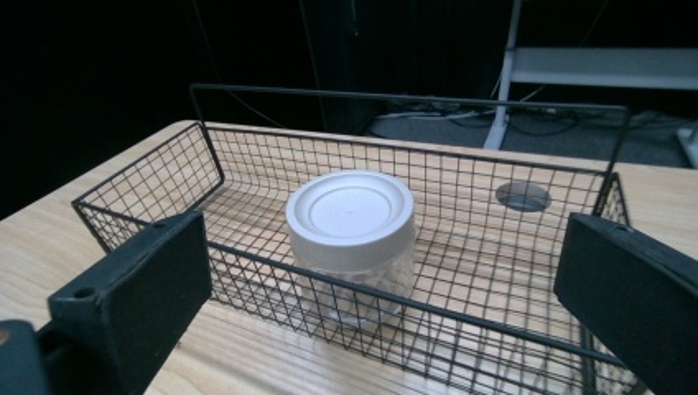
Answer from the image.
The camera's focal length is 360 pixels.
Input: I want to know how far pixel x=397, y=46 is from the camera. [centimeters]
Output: About 188.9 cm from the camera.
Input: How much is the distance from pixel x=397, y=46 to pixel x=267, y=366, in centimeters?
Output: Straight line: 191.8 cm.
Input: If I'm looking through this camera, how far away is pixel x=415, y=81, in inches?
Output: Looks like 77.6 in.
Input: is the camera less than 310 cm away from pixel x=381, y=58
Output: Yes
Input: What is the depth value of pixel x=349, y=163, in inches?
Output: Approximately 17.0 in.
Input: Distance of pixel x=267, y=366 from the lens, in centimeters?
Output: Roughly 23.4 cm from the viewpoint.
